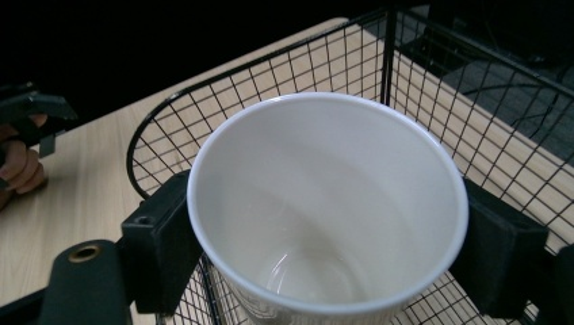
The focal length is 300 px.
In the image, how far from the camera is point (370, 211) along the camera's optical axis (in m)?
0.105

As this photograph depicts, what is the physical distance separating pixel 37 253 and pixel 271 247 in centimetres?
33.4

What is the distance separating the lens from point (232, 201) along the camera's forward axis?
9.0 cm

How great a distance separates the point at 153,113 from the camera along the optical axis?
17.1 centimetres

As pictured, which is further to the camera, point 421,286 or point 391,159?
point 391,159

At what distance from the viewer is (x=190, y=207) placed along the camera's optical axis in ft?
0.216

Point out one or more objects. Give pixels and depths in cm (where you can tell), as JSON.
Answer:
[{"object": "basket wall", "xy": [271, 75]}, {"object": "empty cup", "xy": [325, 203], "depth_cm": 11.9}]

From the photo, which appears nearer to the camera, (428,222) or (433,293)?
(428,222)

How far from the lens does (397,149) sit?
0.278ft

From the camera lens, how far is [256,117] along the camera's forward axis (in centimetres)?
8.4

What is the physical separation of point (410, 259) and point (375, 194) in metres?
0.024

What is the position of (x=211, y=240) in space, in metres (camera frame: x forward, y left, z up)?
(0.074, 0.019, -0.020)

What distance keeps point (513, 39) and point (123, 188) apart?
5.297 ft

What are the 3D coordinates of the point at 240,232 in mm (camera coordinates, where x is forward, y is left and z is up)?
(98, 15, -23)

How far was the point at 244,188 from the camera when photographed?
9.4 cm

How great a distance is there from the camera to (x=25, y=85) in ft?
1.065

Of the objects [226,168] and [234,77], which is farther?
[234,77]

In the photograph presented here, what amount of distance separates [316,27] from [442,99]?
25.3 cm
